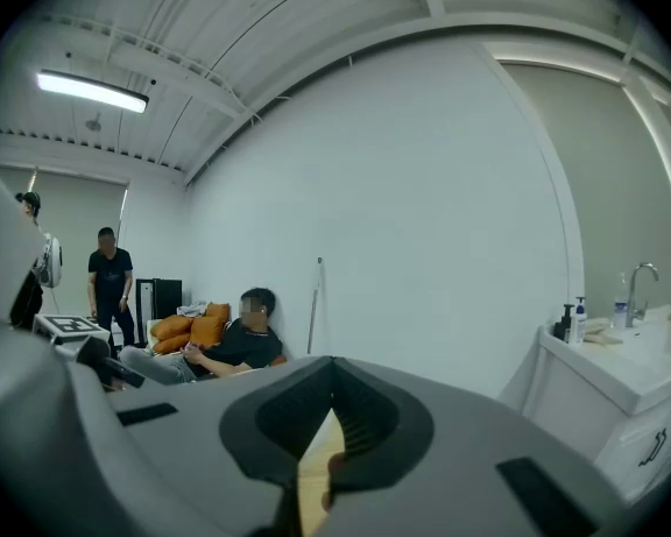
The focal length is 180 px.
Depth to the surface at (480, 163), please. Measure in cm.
Approx. 55 centimetres
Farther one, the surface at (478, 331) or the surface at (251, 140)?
The surface at (251, 140)
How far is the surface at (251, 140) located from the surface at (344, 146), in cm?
Approx. 118 centimetres
